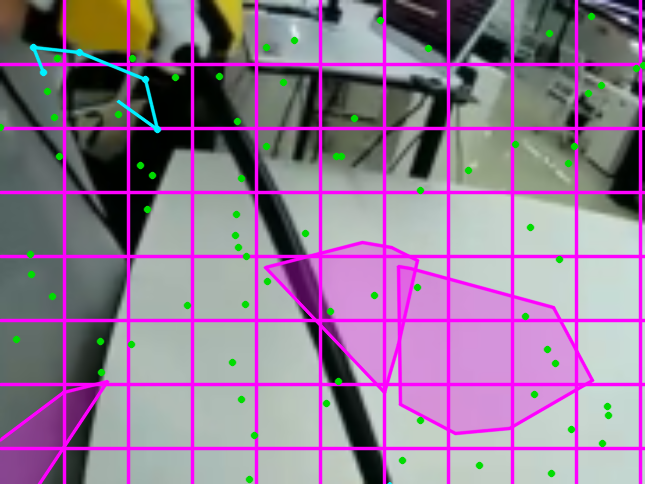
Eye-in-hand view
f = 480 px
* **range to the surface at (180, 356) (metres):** 0.322
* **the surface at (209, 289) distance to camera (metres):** 0.388
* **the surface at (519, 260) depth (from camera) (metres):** 0.531
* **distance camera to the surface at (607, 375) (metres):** 0.380
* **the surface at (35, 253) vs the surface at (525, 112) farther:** surface at (525, 112)
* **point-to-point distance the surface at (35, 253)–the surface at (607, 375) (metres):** 0.487
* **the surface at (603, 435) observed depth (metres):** 0.316
